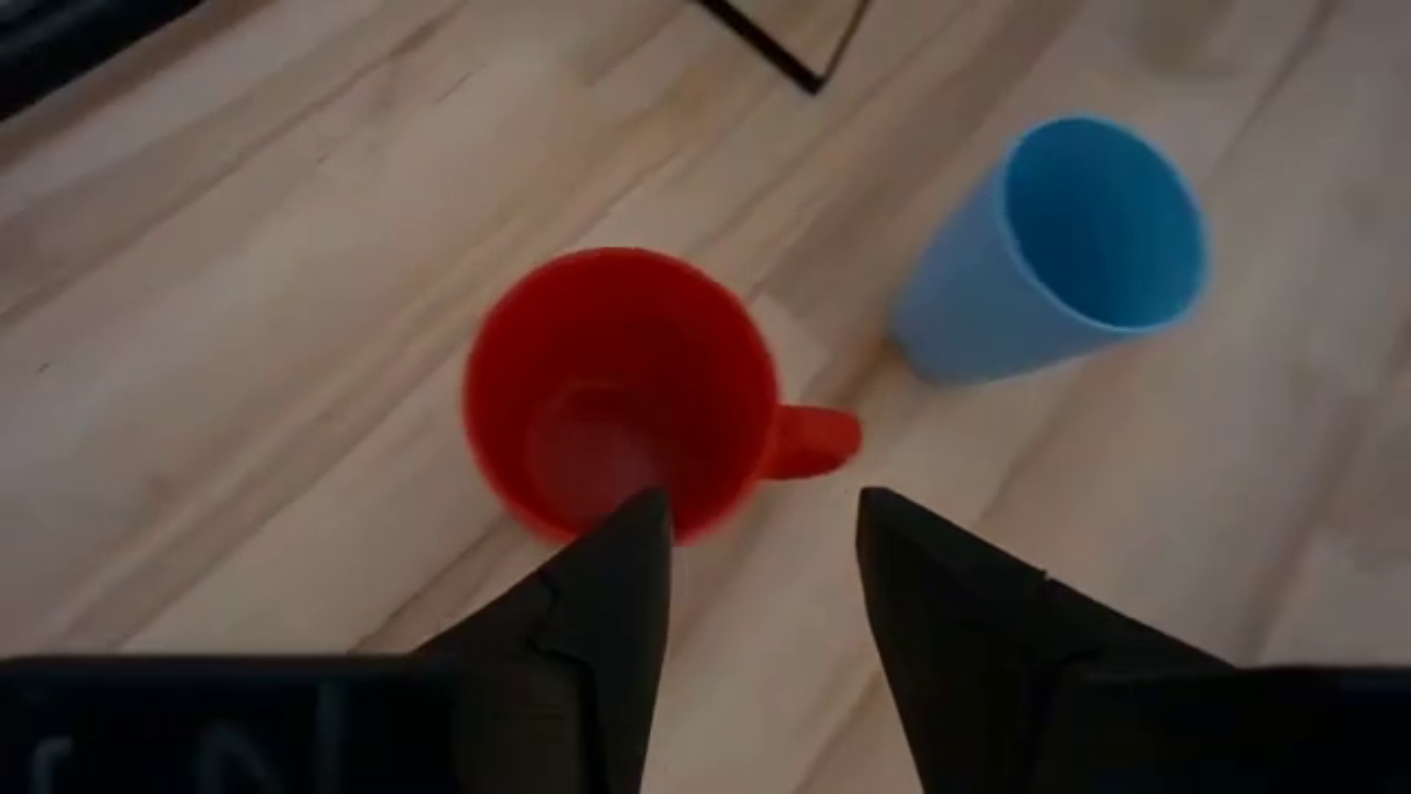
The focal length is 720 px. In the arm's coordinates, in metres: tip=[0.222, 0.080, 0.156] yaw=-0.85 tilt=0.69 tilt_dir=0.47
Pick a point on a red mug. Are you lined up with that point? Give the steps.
Red mug: at (618, 398)
Where the gripper would land, going straight down: (651, 592)
Error right in the picture: about -0.016 m
Error up in the picture: about 0.073 m
Picture right, in the arm's axes = (cos(yaw), sin(yaw)) = (cos(-0.85), sin(-0.85)) = (0.660, -0.751)
Picture up, in the arm's axes = (-sin(yaw), cos(yaw)) = (0.751, 0.660)
Move = error right * picture right + error up * picture up = -0.016 * (0.660, -0.751) + 0.073 * (0.751, 0.660) = (0.044, 0.060) m
Goal = tip + move = (0.222, 0.080) + (0.044, 0.060) = (0.266, 0.140) m
Distance to move = sqrt(0.044^2 + 0.060^2) = 0.074 m
Lined up (within 0.02 m)? 0.074 >= 0.02, so no
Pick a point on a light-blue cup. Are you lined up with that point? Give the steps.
Light-blue cup: at (1059, 243)
Where the gripper would land, going straight down: (651, 592)
Error right in the picture: about 0.151 m
Error up in the picture: about 0.130 m
Picture right, in the arm's axes = (cos(yaw), sin(yaw)) = (cos(-0.85), sin(-0.85)) = (0.660, -0.751)
Picture up, in the arm's axes = (-sin(yaw), cos(yaw)) = (0.751, 0.660)
Move = error right * picture right + error up * picture up = 0.151 * (0.660, -0.751) + 0.130 * (0.751, 0.660) = (0.197, -0.028) m
Goal = tip + move = (0.222, 0.080) + (0.197, -0.028) = (0.419, 0.052) m
Distance to move = sqrt(0.197^2 + (-0.028)^2) = 0.199 m
Lined up (within 0.02 m)? 0.199 >= 0.02, so no
